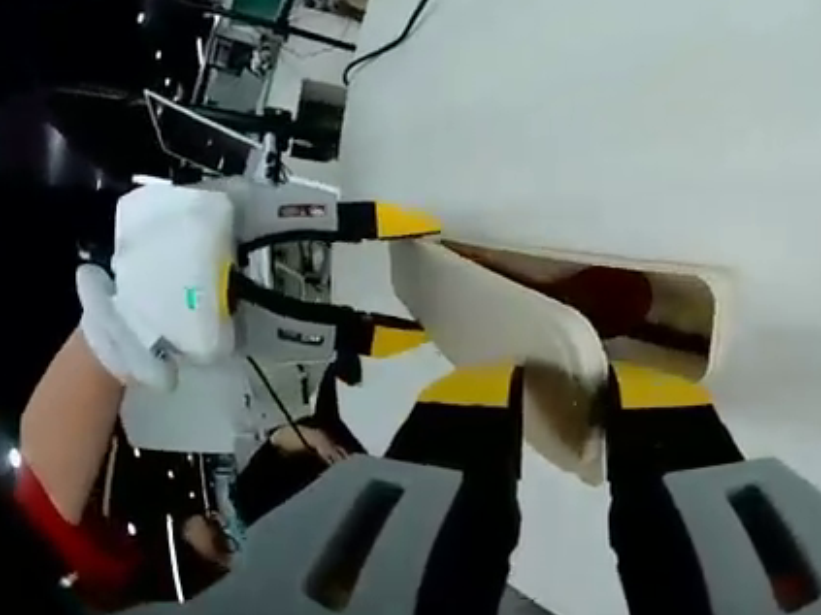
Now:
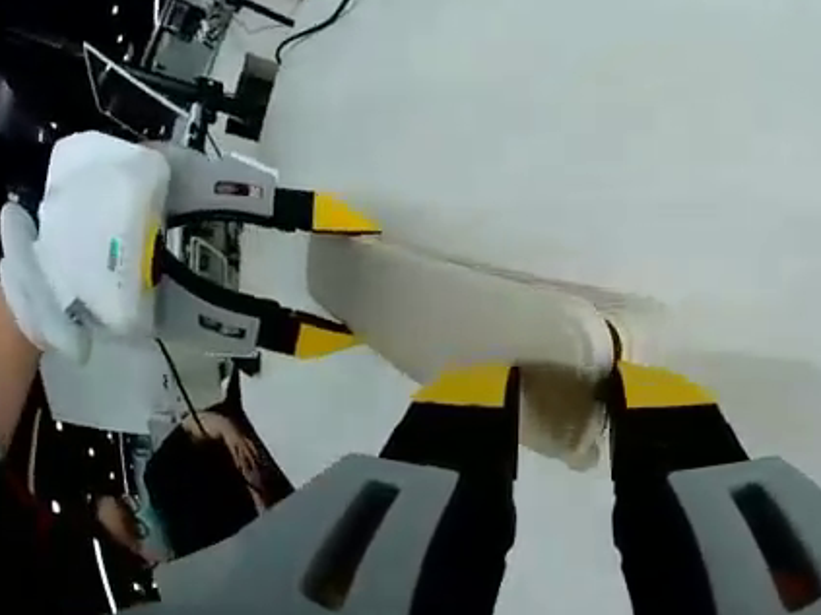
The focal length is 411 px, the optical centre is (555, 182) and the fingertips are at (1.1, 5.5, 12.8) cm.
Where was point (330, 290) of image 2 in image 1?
[407, 290]
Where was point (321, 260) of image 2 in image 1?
[399, 264]
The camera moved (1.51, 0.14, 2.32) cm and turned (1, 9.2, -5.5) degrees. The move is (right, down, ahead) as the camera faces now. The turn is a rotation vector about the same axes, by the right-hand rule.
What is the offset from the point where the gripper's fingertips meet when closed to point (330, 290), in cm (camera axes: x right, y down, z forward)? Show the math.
Match in image 1: (407, 290)
Lens distortion: too large to triangulate
Depth ≈ 22.3 cm
Right of the camera ≈ -14.1 cm
Down from the camera ≈ 6.7 cm
Offset = (right, down, depth) - fingertips = (-14.1, 6.7, 22.3) - (1.1, 5.5, 12.8) = (-15.2, 1.2, 9.5) cm
If I closed now, would that point be between the fingertips? no
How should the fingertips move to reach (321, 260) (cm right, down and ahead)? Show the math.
Match in image 1: (399, 264)
Lens distortion: too large to triangulate
Depth ≈ 23.7 cm
Right of the camera ≈ -15.5 cm
Down from the camera ≈ 5.2 cm
Offset = (right, down, depth) - fingertips = (-15.5, 5.2, 23.7) - (1.1, 5.5, 12.8) = (-16.6, -0.3, 10.9) cm
If I closed now, would that point be between the fingertips? no
